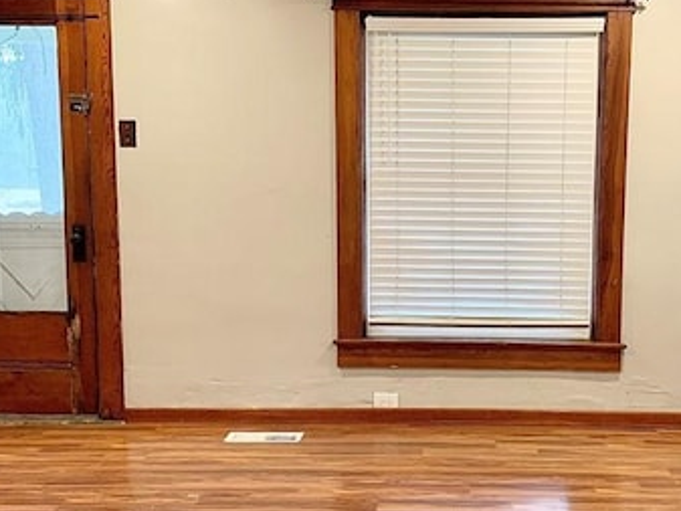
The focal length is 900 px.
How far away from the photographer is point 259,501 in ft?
11.9

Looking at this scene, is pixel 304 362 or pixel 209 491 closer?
pixel 209 491

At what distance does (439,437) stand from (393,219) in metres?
1.11

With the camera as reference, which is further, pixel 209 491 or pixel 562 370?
pixel 562 370

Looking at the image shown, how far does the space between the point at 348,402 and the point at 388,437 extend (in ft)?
1.14

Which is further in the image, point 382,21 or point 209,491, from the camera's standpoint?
point 382,21

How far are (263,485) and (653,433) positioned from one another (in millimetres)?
1969

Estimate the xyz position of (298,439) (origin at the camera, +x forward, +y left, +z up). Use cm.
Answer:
(442, 20, -90)

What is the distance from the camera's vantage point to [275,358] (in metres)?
4.67

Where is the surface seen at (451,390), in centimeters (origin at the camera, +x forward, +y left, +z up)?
(459, -57, -70)

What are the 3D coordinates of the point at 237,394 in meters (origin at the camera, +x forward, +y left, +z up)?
(4.72, 0.52, -0.72)

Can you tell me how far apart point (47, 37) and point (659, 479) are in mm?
3552

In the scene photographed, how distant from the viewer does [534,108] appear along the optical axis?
4.38 m

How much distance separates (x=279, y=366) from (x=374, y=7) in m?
1.85

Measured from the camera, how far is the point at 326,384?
4.66 m

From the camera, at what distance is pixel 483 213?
4.48m

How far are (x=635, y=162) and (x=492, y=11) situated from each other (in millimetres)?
1011

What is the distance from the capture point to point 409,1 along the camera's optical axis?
14.3 ft

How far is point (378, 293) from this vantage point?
4.62m

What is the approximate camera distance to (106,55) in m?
4.56

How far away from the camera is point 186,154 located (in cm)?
459
